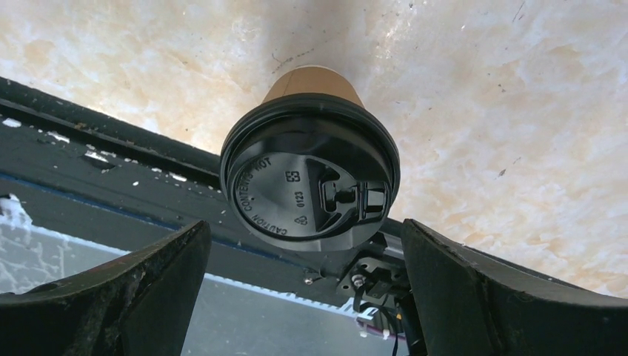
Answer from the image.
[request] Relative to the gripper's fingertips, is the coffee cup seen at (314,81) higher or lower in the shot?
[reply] higher
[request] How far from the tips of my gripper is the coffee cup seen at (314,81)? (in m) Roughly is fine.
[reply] 0.08m
